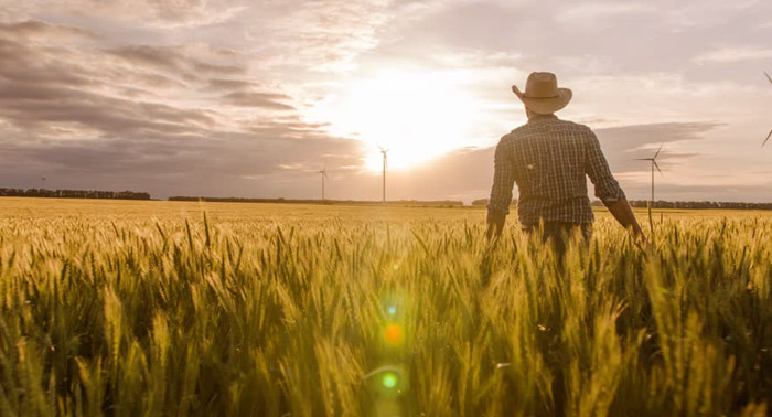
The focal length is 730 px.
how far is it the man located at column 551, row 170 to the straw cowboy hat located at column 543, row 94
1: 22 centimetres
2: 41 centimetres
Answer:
2
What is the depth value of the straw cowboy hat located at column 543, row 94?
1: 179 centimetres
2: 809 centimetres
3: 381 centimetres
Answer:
3
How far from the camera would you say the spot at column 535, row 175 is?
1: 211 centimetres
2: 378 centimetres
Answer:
2
